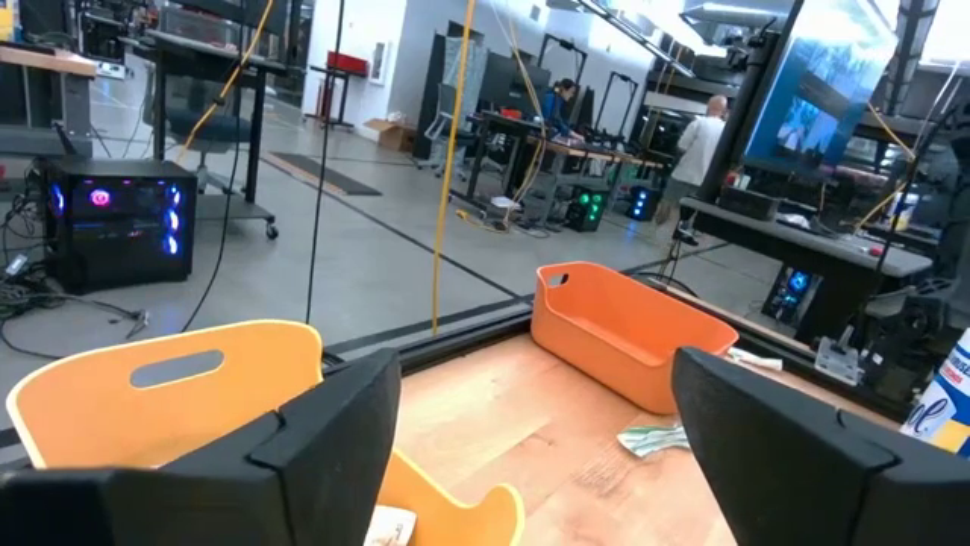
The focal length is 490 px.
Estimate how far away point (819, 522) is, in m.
0.07
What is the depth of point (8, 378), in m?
1.32
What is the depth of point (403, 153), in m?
5.37
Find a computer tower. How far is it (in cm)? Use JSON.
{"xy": [118, 211], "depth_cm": 176.4}
